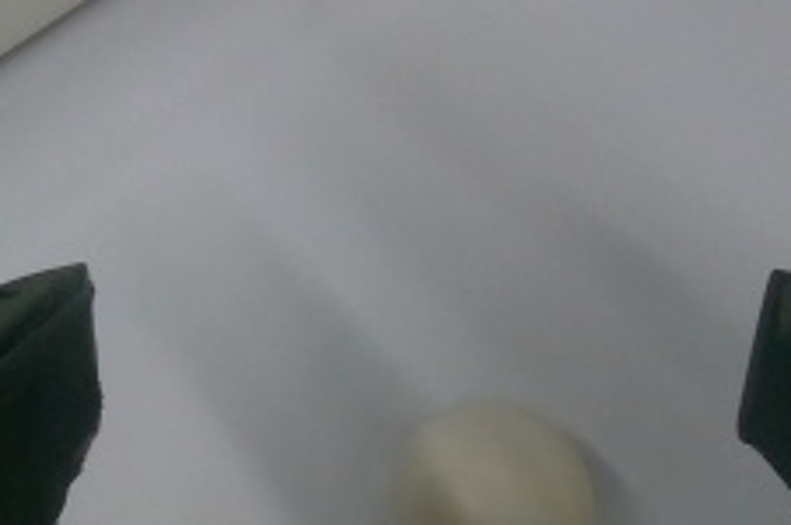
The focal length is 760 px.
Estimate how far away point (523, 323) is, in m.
0.187
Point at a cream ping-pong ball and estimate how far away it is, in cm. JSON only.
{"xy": [495, 498], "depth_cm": 13.4}
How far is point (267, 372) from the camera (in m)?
0.188
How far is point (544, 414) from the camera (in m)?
0.177
